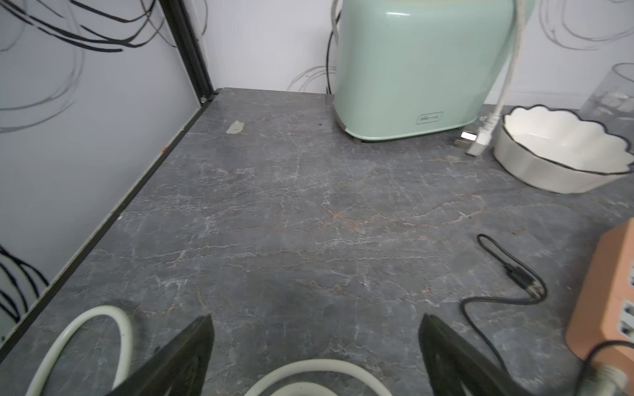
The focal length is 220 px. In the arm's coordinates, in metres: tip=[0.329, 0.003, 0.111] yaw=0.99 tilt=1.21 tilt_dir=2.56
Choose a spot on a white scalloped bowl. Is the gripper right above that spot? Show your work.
White scalloped bowl: pixel (560, 151)
Going straight down, the gripper lands at: (312, 366)
Offset right in the picture: about 0.357 m
Offset up in the picture: about 0.238 m
Picture right, in the arm's axes = (cos(yaw), sin(yaw)) = (cos(0.99), sin(0.99)) = (0.549, 0.836)
Picture up, in the arm's axes = (-sin(yaw), cos(yaw)) = (-0.836, 0.549)
Move = offset right * picture right + offset up * picture up = 0.357 * (0.549, 0.836) + 0.238 * (-0.836, 0.549) = (-0.003, 0.429) m
Goal = tip + move = (0.329, 0.003) + (-0.003, 0.429) = (0.326, 0.432) m
Distance to move = sqrt((-0.003)^2 + 0.429^2) = 0.429 m
Lined up (within 0.02 m)? 0.429 >= 0.02, so no
